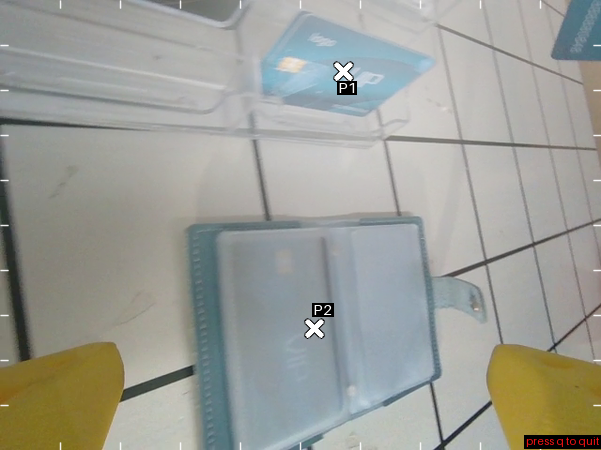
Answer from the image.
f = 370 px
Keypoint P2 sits 8.2 cm from the gripper's fingertips.
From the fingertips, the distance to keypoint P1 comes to 13.3 cm.
